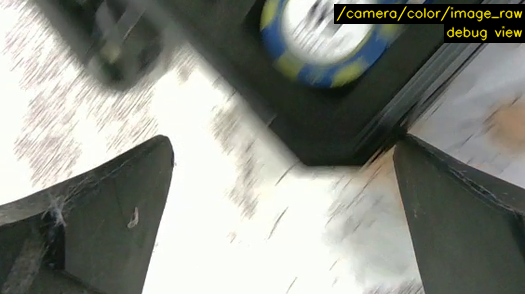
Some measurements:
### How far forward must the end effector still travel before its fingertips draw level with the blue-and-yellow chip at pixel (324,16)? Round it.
1 centimetre

